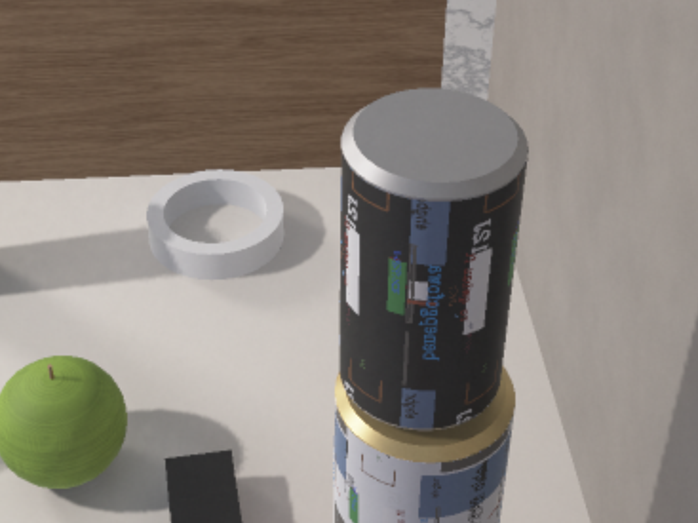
Depth estimate for pixel (210, 38), please.
(A) 128.6 centimetres
(B) 62.7 centimetres
(A)
What is the distance between the camera and pixel (358, 261)?
(A) 45.6 centimetres
(B) 67.6 centimetres
(A)
Of pixel (552, 309) and pixel (444, 400), is the latter farther from the camera?
(A) Yes
(B) No
(B)
What's farther from the viewpoint: pixel (0, 360) or the can @ (419, 504)?
(A) pixel (0, 360)
(B) the can @ (419, 504)
(A)
How far from the camera would you say pixel (506, 259) is?
(A) 67.6 centimetres
(B) 20.7 centimetres
(C) 30.7 centimetres
(D) 45.6 centimetres
(D)
